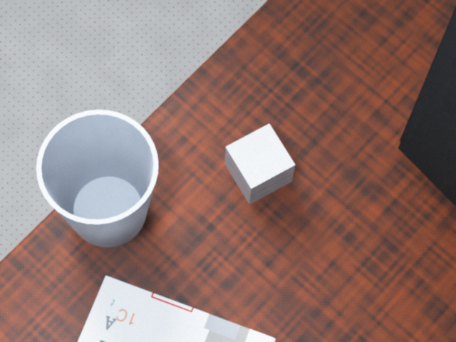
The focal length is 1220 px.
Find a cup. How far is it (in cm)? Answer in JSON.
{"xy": [99, 175], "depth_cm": 90.7}
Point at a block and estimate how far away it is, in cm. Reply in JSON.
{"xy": [259, 164], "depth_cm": 88.1}
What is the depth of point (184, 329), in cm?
85.2
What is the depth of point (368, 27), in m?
0.961
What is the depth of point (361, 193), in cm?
91.4
